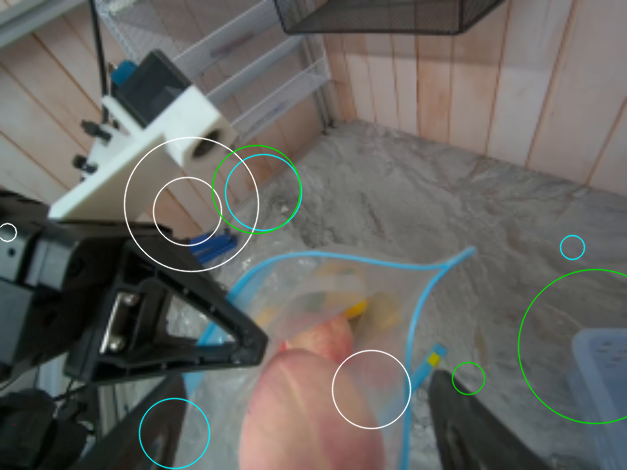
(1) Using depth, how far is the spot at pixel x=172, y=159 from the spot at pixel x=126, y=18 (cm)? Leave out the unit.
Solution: 47.5
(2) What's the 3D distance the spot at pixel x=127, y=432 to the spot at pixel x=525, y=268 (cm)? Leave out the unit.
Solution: 44.1
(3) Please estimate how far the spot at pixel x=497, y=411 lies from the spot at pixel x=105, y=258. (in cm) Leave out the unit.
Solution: 37.0
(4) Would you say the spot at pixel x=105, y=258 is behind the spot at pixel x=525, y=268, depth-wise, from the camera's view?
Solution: No
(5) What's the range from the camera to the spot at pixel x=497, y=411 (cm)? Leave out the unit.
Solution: 29.9
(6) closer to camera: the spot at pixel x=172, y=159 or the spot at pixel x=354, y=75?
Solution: spot at pixel x=172, y=159
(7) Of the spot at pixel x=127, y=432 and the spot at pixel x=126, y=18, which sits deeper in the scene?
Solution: spot at pixel x=126, y=18
